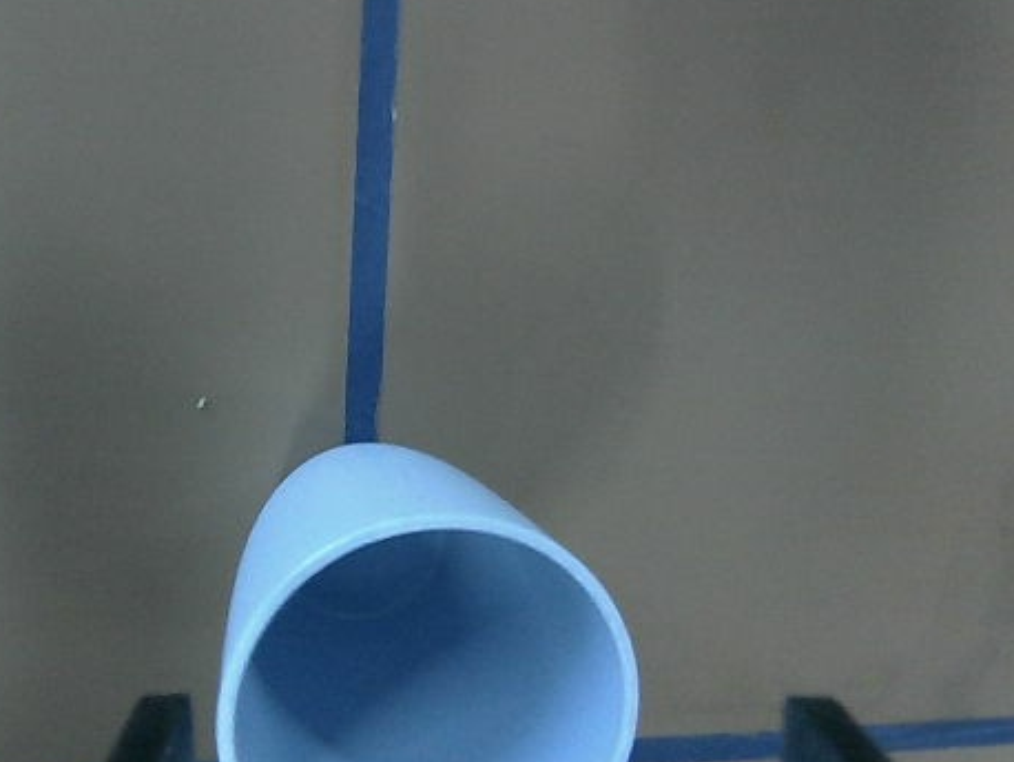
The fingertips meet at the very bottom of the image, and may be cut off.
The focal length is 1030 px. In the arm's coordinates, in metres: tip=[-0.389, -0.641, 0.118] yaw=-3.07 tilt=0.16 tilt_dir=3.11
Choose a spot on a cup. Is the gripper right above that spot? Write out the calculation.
Cup: pixel (428, 692)
Spot straight below the gripper: (373, 506)
Gap right in the picture ≈ 0.009 m
Gap up in the picture ≈ -0.041 m
Picture right, in the arm's axes = (cos(yaw), sin(yaw)) = (cos(-3.07), sin(-3.07)) = (-0.997, -0.072)
Picture up, in the arm's axes = (-sin(yaw), cos(yaw)) = (0.072, -0.997)
Move = gap right × picture right + gap up × picture up = 0.009 × (-0.997, -0.072) + (-0.041) × (0.072, -0.997) = (-0.012, 0.040) m
New position = tip + move = (-0.389, -0.641) + (-0.012, 0.040) = (-0.401, -0.601) m
Distance to move = √((-0.012)² + 0.040²) = 0.042 m
Lined up (within 0.02 m)? 0.042 ≥ 0.02, so no
